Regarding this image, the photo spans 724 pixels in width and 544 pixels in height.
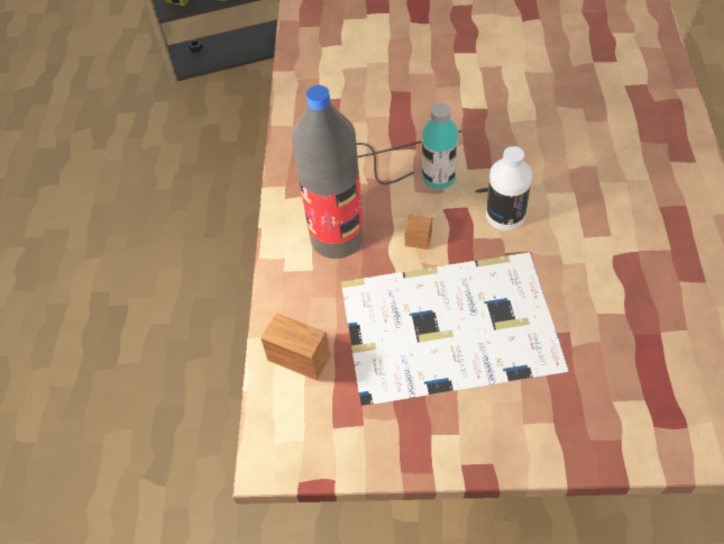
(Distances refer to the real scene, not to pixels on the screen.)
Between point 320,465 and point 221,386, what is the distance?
0.96 meters

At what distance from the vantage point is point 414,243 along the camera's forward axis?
4.247 feet

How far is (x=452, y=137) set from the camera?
1.28 metres

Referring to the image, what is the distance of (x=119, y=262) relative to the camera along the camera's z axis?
7.410 ft

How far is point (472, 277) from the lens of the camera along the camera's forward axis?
49.95 inches

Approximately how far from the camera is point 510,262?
4.199 ft

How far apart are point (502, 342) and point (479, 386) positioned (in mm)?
79

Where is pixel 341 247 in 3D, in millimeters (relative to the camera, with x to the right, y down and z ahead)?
(-31, -37, 1280)

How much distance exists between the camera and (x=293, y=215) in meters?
1.36

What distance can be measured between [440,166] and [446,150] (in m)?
0.04

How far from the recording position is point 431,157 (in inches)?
51.65

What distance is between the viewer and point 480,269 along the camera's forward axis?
1.28 m

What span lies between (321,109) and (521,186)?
13.39 inches

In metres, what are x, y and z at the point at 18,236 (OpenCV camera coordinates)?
(-0.956, -0.099, 2.329)

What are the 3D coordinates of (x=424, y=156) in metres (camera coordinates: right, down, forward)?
(0.101, -0.185, 1.325)

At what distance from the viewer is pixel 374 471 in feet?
3.63

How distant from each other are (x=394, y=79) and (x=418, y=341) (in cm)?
55.4

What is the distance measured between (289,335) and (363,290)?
6.55 inches
